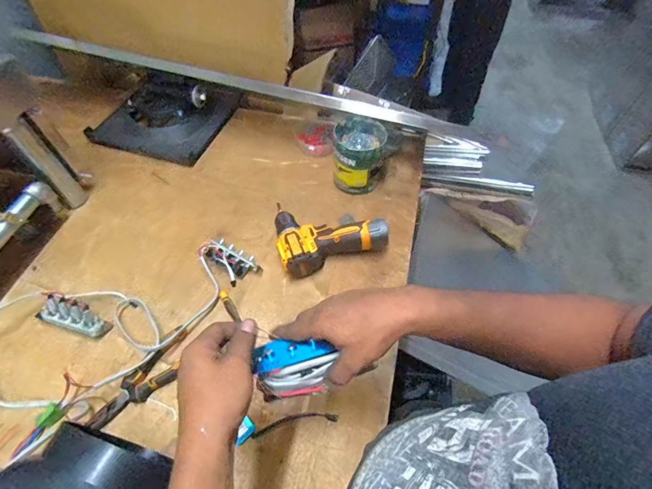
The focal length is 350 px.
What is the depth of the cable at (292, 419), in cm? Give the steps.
Opposite edges: (253, 433), (337, 415)
True span ≈ 13.0 cm
Span in pixels = √((337 − 253)² + (433 − 415)²) = 86 px
Distance from the camera = focal length × true span / span in pixels = 350 × 13.0 / 86 = 52.9 cm
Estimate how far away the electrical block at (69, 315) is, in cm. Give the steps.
Opposite edges: (43, 304), (111, 327)
True span ≈ 12.3 cm
Span in pixels = √((111 − 43)² + (327 − 304)²) = 72 px
Distance from the camera = focal length × true span / span in pixels = 350 × 12.3 / 72 = 59.8 cm
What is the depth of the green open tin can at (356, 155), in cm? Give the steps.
Opposite edges: (359, 116), (359, 194)
True span ≈ 16.7 cm
Span in pixels = 194 − 116 = 78 px
Distance from the camera = focal length × true span / span in pixels = 350 × 16.7 / 78 = 74.9 cm
